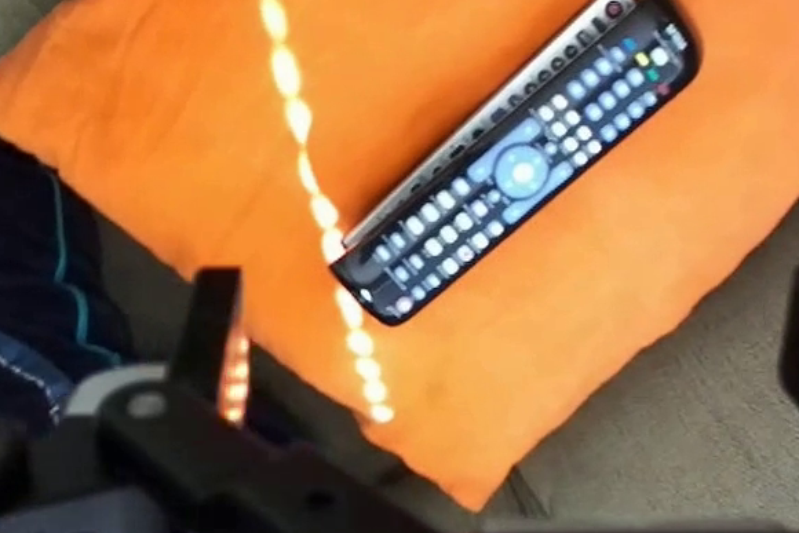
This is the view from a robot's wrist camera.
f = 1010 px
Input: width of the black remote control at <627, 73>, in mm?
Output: Just about 46mm.
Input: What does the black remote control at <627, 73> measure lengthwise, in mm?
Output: Probably 208mm.
